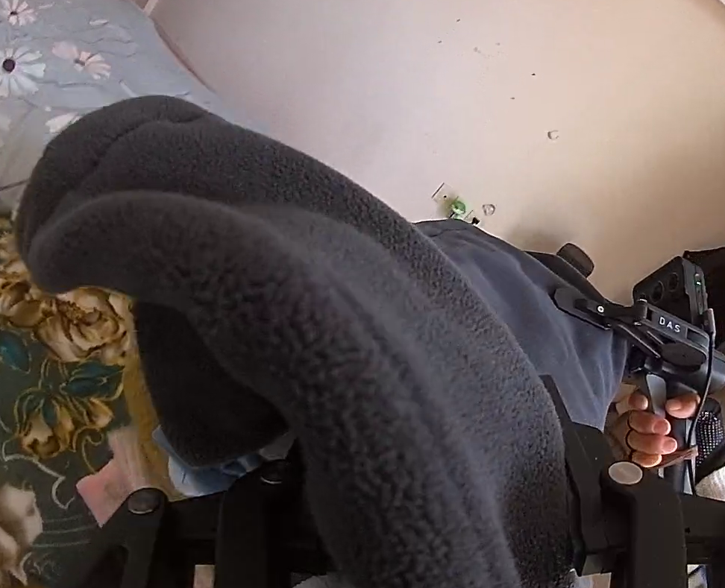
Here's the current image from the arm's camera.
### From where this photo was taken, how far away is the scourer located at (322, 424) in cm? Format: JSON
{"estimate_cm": null}

### Where in the image do you see the dark grey fleece garment, and how far from the camera (in cm)? Format: JSON
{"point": [362, 334], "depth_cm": 7.2}

